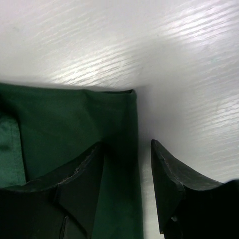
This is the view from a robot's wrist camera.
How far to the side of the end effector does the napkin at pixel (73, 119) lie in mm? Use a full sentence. The sideways correction needed to align the end effector with the napkin at pixel (73, 119) is 41mm left.
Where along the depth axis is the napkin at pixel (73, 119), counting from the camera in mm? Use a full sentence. Looking through the camera, the napkin at pixel (73, 119) is about 150mm away.
